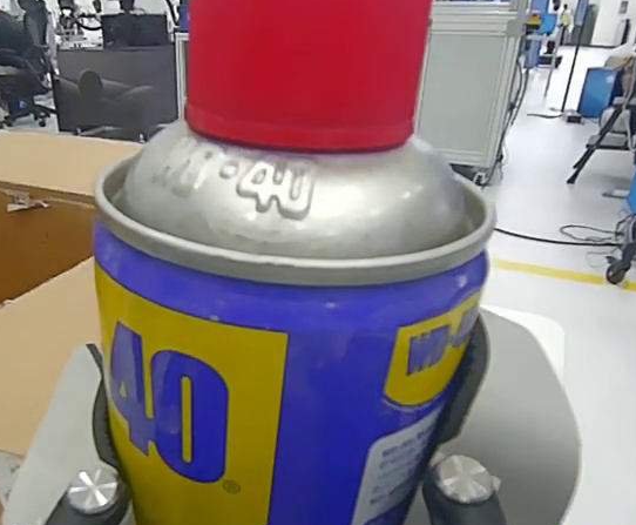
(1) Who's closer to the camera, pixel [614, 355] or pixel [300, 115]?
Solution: pixel [300, 115]
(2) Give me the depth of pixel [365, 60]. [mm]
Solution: 73 mm
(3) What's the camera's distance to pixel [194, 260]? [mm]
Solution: 69 mm
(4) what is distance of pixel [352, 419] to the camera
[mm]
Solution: 77 mm
